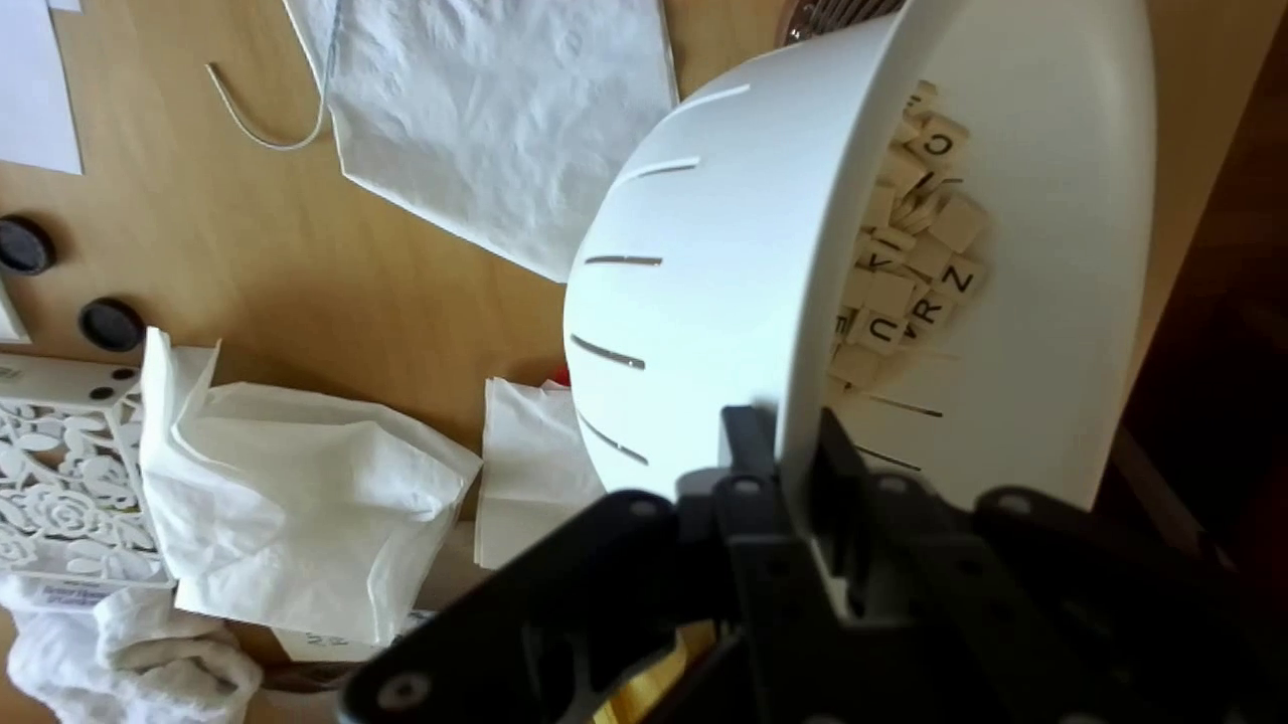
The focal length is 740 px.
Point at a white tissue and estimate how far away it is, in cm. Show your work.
Pixel: (306, 486)
Endpoints: (239, 619), (315, 394)
Apparent size = √((315 - 239)² + (619 - 394)²) = 237 px
True size ≈ 14.1 cm
Depth = focal length × true size / apparent size = 740 × 14.1 / 237 = 44.0 cm
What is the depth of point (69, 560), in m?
0.465
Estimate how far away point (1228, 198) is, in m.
1.155
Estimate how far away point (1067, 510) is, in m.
0.120
